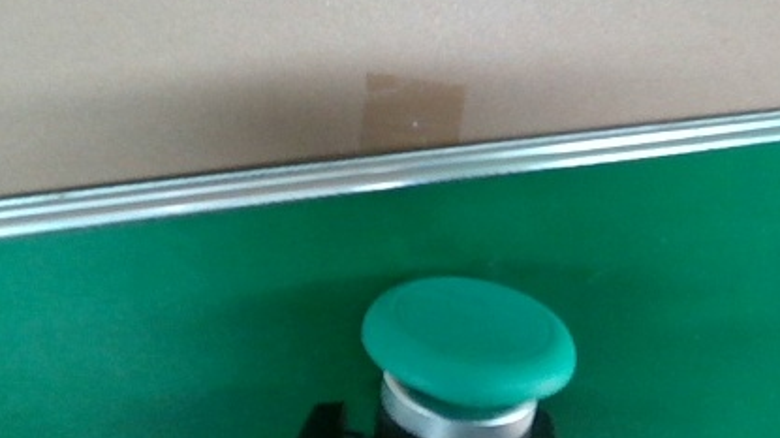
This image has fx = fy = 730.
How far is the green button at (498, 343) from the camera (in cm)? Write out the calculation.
Real size ≈ 3.9 cm
Edge pixels: (363, 343), (572, 343)
Apparent size = 572 − 363 = 209 px
Depth = focal length × real size / apparent size = 730 × 3.9 / 209 = 13.6 cm
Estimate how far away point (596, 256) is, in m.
0.16
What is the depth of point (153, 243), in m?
0.15
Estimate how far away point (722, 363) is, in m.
0.17
